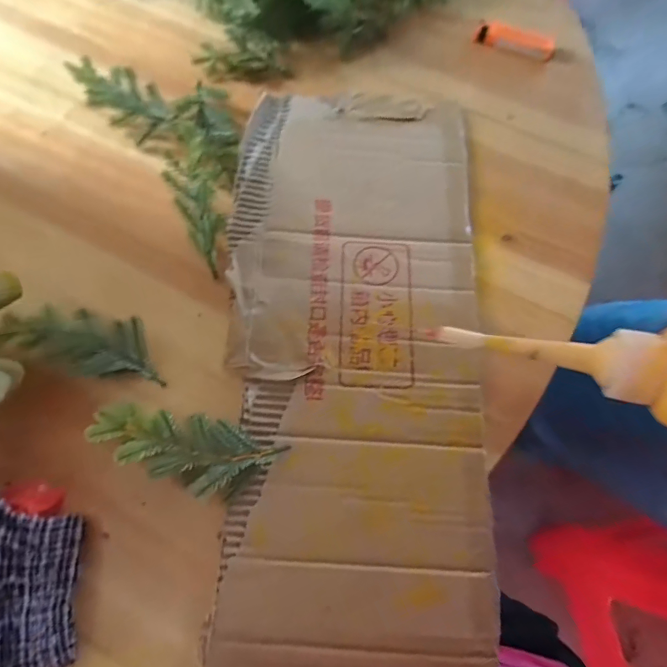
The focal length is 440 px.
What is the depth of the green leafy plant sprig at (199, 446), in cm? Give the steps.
Edges: (97, 412), (253, 476)
Real size ≈ 11.1 cm
Size in the image = √((253 - 97)² + (476 - 412)²) = 169 px
Depth = focal length × real size / size in the image = 440 × 11.1 / 169 = 28.9 cm
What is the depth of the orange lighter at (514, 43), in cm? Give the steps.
Edges: (476, 29), (555, 51)
Real size ≈ 8.4 cm
Size in the image = √((555 - 476)² + (51 - 29)²) = 82 px
Depth = focal length × real size / size in the image = 440 × 8.4 / 82 = 45.1 cm
